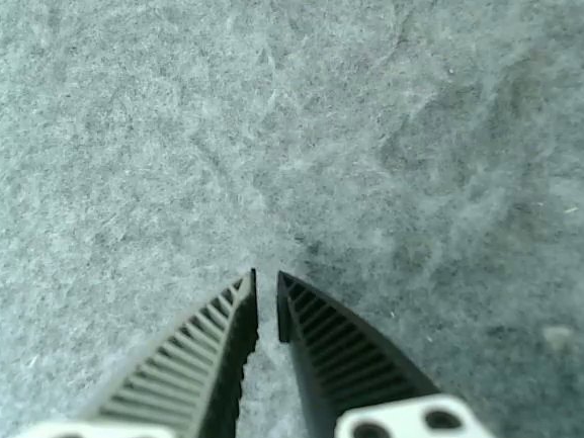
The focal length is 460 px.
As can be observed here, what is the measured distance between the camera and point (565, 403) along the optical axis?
12.9cm

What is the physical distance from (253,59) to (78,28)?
3.13 inches

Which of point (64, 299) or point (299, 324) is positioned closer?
point (299, 324)

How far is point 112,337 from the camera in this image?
0.163m

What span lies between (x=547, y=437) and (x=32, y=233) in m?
0.189

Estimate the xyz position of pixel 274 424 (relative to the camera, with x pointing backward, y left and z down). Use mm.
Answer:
(-147, 5, 66)

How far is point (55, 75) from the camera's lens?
190 mm

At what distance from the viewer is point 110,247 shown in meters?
0.171

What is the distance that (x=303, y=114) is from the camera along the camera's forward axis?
0.536ft

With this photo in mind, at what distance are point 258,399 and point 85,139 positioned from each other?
4.66 inches

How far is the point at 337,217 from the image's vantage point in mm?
154

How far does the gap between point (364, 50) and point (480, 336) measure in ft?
0.338

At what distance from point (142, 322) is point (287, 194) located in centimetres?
6.8

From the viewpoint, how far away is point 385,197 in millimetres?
151

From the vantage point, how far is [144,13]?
0.186 m

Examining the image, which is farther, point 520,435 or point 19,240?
point 19,240

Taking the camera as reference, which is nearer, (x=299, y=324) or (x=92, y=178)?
(x=299, y=324)

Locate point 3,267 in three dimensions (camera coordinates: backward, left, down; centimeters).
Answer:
(-18.0, 11.2, 1.9)

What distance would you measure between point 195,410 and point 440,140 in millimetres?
112

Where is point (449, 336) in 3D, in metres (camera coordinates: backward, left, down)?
(-0.140, -0.048, 0.036)

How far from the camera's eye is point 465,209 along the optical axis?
144 millimetres
